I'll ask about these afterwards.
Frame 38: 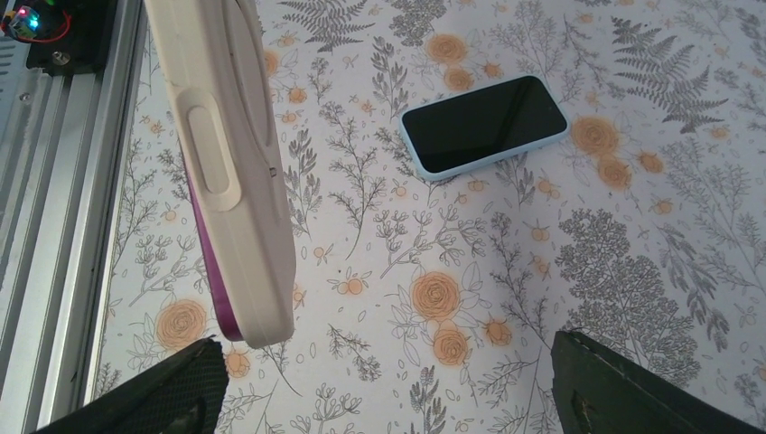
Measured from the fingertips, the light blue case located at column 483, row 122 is 12.0 inches away.
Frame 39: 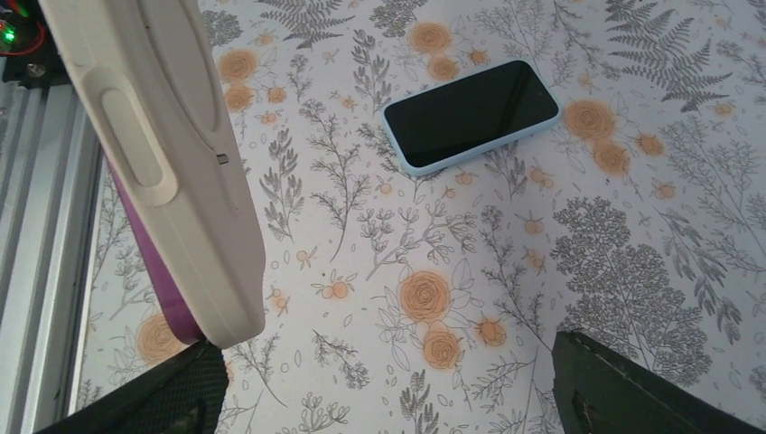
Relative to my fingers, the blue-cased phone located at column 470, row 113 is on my right.
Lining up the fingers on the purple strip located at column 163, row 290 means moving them 2.1 inches to the left and 0.8 inches up.
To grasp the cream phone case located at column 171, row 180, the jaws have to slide left.
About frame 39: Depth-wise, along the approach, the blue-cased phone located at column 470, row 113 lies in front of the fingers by 11.0 inches.
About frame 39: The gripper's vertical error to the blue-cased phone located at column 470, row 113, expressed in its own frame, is 0.4 inches up.
